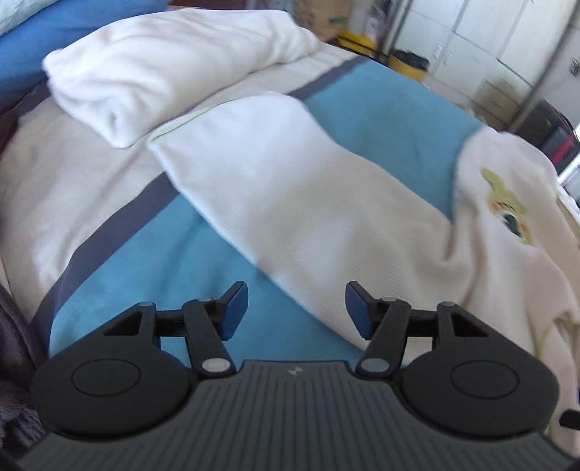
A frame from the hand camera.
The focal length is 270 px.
Comparing the point at 227,73 with the point at 134,80, the object at greater depth is the point at 227,73.
The point at 288,285 has a depth from the camera of 0.172 m.
The estimated distance from the point at 134,80 to the point at 227,73 is 0.115 m.
